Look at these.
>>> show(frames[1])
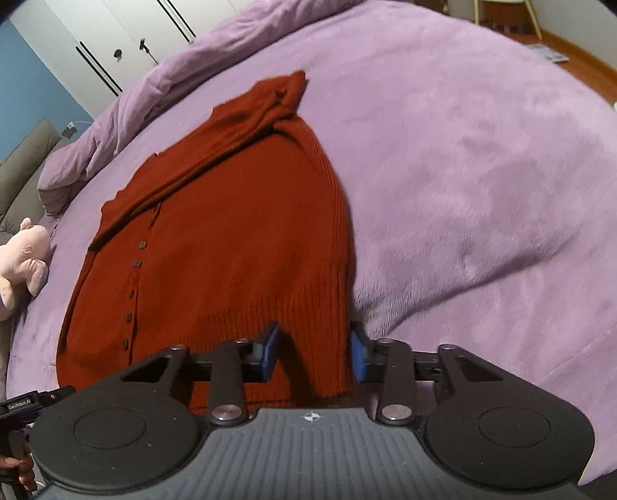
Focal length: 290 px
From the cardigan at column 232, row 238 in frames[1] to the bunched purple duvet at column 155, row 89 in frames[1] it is 36 in.
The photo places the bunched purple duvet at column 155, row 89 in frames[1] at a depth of 30 in.
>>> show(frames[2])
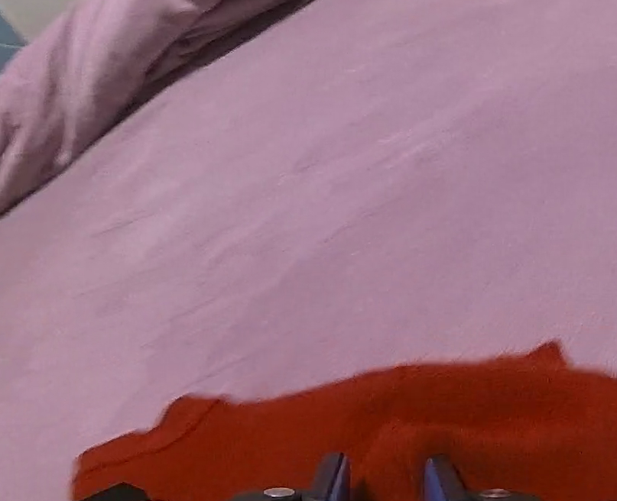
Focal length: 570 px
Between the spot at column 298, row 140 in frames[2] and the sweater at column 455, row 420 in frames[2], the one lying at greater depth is the spot at column 298, row 140 in frames[2].
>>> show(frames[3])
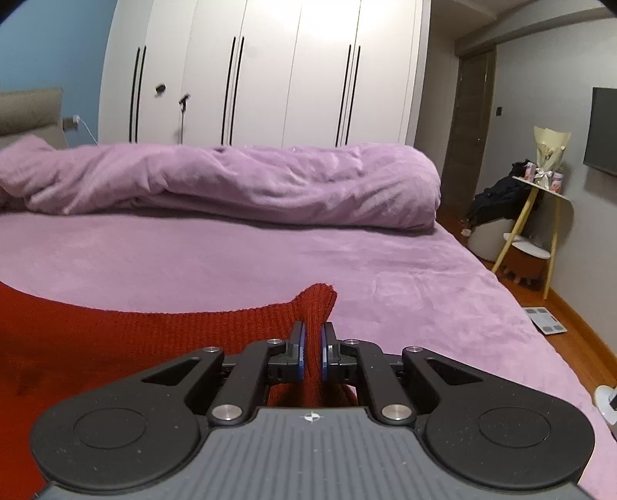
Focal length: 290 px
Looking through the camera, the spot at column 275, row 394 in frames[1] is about 6 in away.
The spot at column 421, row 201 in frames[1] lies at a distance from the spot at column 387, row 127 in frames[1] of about 4 in.
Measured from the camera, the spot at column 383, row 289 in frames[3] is 17 in away.
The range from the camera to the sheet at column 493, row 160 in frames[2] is 10 in.
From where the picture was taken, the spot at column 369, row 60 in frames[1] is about 13 in away.
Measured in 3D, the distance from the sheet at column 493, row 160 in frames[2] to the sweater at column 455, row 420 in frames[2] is 6 in.
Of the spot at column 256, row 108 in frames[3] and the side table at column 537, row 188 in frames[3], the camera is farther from the spot at column 256, row 108 in frames[3].
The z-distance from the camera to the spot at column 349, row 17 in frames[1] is 21 in.
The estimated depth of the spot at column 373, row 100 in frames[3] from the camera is 66 in.
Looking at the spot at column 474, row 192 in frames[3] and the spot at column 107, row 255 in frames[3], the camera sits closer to the spot at column 107, row 255 in frames[3].
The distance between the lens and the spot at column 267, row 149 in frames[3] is 29 in.
